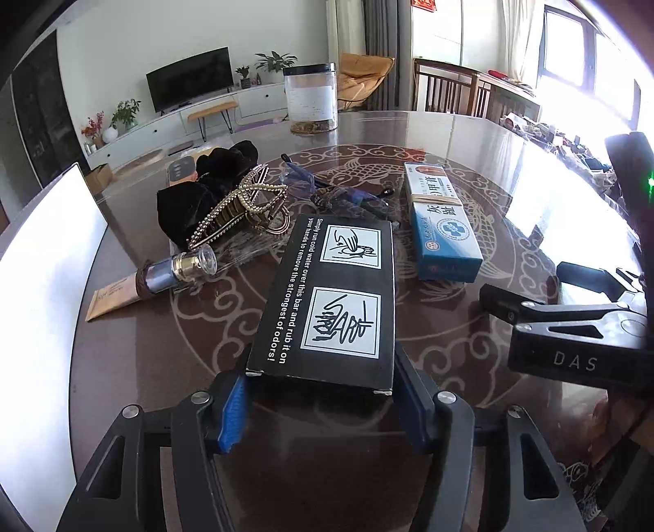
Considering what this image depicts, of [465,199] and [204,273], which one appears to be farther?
[465,199]

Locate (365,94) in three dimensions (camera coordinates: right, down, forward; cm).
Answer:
(32.9, -139.8, 146.7)

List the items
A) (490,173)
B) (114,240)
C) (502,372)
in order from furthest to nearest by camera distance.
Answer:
1. (490,173)
2. (114,240)
3. (502,372)

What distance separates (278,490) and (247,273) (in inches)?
5.07

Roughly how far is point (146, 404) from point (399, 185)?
10.58 inches

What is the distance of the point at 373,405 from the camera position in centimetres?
10.5

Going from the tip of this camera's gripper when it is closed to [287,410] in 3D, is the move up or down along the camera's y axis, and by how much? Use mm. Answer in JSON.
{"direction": "down", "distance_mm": 24}

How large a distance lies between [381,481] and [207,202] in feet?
0.62

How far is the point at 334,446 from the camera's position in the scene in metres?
0.09

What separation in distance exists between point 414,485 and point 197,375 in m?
0.12

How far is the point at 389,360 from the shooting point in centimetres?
8.7

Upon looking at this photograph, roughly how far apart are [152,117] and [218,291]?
2.83 m

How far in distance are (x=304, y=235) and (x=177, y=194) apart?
9.3 cm

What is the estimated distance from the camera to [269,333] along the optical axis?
0.10 meters

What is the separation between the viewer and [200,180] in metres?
0.16

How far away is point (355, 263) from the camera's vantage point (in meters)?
0.12

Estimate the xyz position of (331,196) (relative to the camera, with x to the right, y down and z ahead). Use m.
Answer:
(0.009, -0.069, 0.192)

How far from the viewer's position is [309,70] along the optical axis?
0.865ft

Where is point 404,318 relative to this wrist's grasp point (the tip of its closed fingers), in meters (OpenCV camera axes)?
(0.047, -0.015, 0.004)

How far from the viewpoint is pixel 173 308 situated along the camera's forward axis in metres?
0.14

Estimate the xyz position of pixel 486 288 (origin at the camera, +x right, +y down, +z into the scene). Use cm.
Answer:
(9.9, 0.3, 12.7)

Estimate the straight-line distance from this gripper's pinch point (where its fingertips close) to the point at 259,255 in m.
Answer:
0.08

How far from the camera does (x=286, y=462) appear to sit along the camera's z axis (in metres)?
0.09

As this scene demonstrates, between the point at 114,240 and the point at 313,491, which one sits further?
the point at 114,240

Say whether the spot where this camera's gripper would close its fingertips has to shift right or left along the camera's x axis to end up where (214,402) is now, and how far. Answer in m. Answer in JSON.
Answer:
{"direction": "left", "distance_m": 0.035}

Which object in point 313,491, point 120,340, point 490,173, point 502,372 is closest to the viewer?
point 313,491
